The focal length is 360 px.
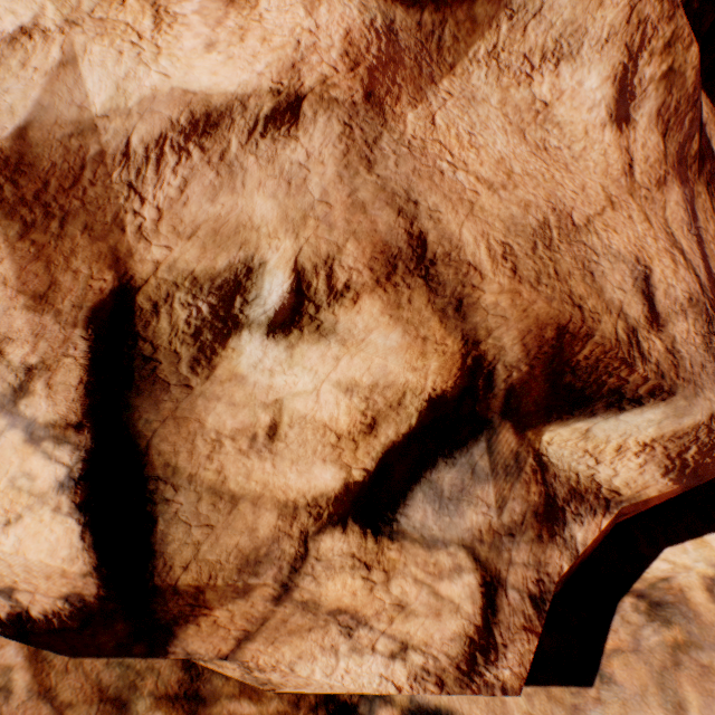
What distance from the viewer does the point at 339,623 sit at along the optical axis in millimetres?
2264

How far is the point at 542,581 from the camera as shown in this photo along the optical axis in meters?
2.62

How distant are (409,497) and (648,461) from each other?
73.0 inches

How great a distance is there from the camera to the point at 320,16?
2150mm

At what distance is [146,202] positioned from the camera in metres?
2.04

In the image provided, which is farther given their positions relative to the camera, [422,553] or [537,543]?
[537,543]

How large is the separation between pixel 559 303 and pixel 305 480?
193cm

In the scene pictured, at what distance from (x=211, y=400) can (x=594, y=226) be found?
2.91 meters

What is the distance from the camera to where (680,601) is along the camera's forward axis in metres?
3.37

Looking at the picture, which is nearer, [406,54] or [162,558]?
[162,558]

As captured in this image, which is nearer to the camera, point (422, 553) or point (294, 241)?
point (294, 241)

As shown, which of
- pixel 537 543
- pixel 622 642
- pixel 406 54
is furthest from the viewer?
pixel 622 642

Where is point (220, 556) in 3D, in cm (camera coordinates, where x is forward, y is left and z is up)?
(208, 80, -116)

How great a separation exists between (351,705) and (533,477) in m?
2.27

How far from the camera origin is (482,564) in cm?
243

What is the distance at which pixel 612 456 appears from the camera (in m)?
2.73

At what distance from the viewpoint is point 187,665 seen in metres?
2.64

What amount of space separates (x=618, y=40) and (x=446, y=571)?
4351 millimetres

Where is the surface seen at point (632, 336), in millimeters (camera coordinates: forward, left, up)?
(2416, -1861, 140)

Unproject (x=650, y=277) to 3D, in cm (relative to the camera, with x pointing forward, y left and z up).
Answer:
(259, -212, 58)

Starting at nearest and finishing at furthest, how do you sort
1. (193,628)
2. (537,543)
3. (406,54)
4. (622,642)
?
(193,628) → (406,54) → (537,543) → (622,642)

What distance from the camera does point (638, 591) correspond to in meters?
3.62

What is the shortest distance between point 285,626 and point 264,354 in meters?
1.72
